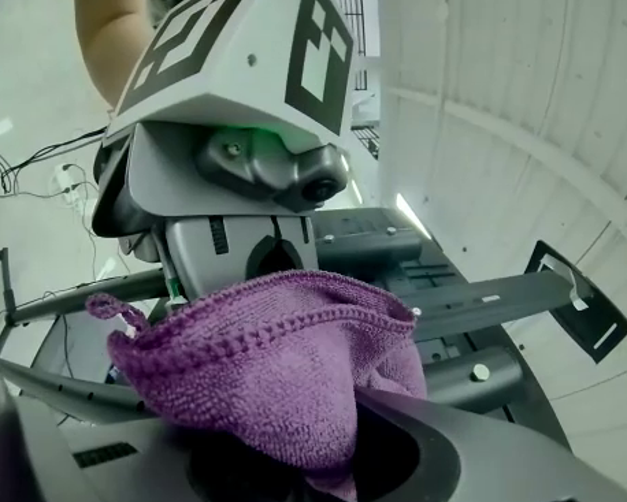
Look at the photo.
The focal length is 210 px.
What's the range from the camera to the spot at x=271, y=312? I'd say 2.9 inches.
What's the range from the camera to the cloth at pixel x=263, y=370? I'd say 2.4 inches.
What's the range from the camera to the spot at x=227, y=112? I'd say 2.0 inches.
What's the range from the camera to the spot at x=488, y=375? I'd say 4.0 inches.
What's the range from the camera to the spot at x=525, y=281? I'd say 8.3 inches.
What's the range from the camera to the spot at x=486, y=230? I'd say 61.1 inches.
